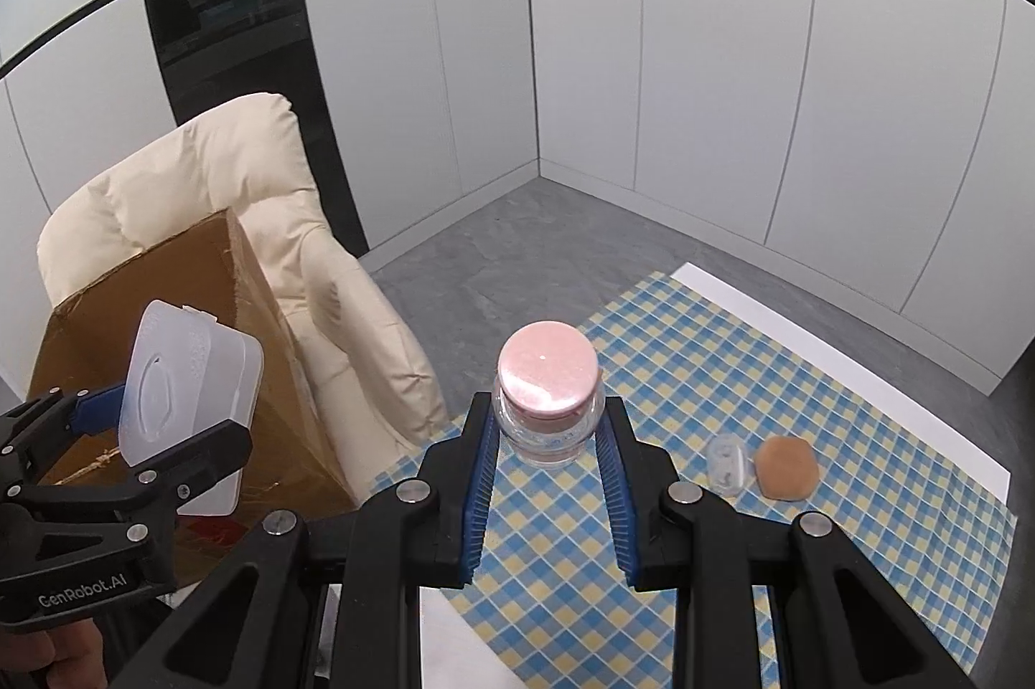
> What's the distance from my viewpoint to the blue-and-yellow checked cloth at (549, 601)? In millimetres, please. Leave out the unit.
278
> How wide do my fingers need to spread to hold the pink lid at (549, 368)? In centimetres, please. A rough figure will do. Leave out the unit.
2
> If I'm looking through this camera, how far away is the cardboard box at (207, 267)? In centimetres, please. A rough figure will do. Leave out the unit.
41
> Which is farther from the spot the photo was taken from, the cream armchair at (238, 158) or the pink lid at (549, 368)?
cream armchair
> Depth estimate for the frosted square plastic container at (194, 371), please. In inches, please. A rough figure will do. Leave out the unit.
5
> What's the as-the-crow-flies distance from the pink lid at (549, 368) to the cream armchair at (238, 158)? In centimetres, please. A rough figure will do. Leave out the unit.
65
